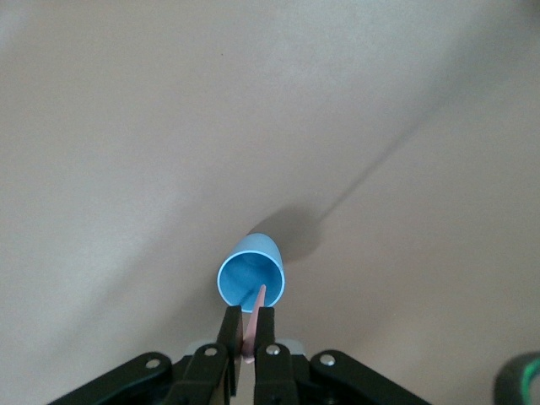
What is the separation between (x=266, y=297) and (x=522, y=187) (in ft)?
1.25

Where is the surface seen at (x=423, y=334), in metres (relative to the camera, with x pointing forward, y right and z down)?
(0.502, 0.234, 0.203)

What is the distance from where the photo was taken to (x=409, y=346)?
507 mm

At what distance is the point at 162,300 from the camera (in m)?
0.50

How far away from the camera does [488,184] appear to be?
0.45m

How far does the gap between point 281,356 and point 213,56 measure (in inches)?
15.66

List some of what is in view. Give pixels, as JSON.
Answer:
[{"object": "chopstick", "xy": [256, 311]}]

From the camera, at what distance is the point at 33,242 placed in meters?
0.48

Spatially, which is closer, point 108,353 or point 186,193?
point 186,193

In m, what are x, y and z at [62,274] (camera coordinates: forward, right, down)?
(0.494, -0.320, 0.108)

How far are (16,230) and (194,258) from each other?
0.27 m

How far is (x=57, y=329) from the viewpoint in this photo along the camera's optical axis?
1.691 feet

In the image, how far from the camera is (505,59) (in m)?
0.41

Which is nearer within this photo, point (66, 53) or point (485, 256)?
point (66, 53)

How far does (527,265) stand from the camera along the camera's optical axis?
18.57 inches

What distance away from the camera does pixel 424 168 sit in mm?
444

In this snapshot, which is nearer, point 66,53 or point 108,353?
point 66,53

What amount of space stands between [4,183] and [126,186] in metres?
0.18
